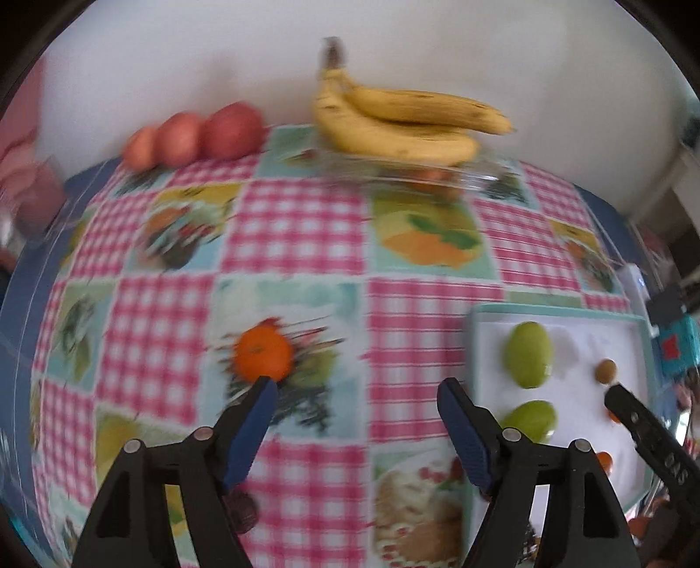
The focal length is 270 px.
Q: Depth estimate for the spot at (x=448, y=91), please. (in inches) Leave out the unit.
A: 10.0
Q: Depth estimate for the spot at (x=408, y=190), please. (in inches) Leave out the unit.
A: 10.0
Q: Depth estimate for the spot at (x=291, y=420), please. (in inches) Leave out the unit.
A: 6.5
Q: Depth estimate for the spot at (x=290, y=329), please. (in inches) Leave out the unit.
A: 7.5
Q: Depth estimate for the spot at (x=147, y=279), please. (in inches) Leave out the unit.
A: 7.7
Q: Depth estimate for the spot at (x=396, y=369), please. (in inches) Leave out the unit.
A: 7.3
